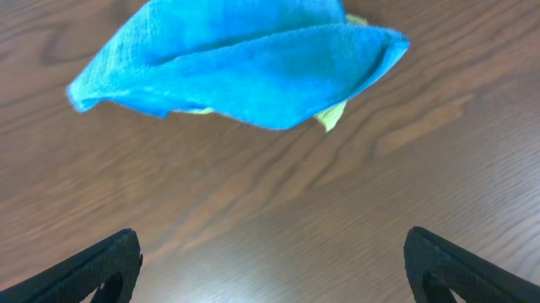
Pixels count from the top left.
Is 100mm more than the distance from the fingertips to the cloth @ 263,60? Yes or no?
No

